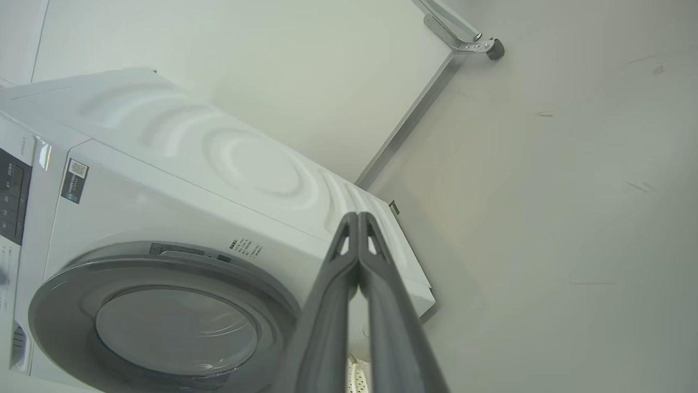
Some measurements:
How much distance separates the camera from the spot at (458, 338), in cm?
~54.7 cm.
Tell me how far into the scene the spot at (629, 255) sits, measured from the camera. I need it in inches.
~14.8 in.
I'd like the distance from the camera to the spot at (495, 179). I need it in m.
~0.649 m.
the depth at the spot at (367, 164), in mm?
~1105 mm.
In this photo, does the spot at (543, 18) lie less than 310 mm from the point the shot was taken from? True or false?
False.
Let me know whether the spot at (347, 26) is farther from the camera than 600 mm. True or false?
True.
